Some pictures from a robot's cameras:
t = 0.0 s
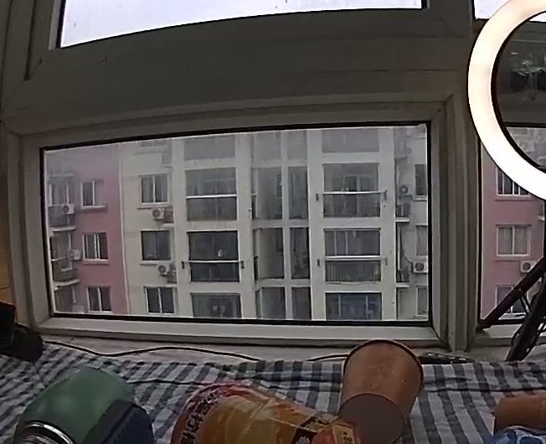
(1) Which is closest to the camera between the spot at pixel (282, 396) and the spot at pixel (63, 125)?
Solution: The spot at pixel (282, 396).
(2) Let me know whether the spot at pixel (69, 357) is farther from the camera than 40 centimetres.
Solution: Yes.
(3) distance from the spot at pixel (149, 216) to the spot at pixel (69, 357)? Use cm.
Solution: Around 27.8 centimetres.
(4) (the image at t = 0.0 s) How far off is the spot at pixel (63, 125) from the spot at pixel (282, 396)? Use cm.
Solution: Around 55.9 centimetres.
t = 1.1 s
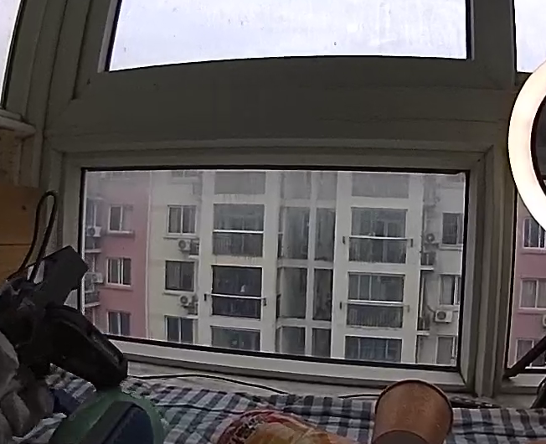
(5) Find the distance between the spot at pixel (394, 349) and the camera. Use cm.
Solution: Around 75.1 centimetres.
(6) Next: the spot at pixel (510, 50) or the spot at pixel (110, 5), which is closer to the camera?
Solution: The spot at pixel (510, 50).
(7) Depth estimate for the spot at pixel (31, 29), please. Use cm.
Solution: Around 82.2 centimetres.
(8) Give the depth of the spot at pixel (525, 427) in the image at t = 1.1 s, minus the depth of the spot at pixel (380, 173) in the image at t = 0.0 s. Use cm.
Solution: -26.4 centimetres.
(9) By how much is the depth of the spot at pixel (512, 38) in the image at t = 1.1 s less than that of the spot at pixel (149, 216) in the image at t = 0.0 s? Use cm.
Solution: 17.6 centimetres.
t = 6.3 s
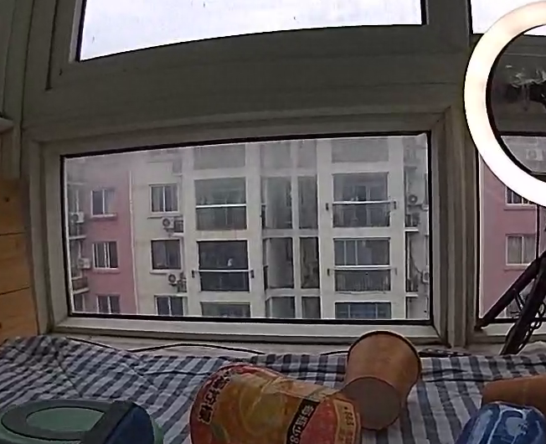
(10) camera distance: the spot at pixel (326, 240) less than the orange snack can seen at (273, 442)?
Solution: No.
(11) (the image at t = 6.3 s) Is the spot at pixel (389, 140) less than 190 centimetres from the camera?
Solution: Yes.
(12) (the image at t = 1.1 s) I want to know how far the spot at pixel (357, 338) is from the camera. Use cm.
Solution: Around 76.8 centimetres.
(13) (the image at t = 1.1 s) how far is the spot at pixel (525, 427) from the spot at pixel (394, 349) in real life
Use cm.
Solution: Around 28.9 centimetres.
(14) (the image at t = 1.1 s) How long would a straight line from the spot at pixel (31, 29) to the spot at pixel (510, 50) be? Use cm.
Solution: Around 80.2 centimetres.
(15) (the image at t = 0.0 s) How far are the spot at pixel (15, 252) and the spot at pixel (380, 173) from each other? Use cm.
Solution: Around 62.1 centimetres.
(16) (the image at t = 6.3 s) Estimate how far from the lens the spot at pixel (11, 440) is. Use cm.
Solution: Around 15.5 centimetres.
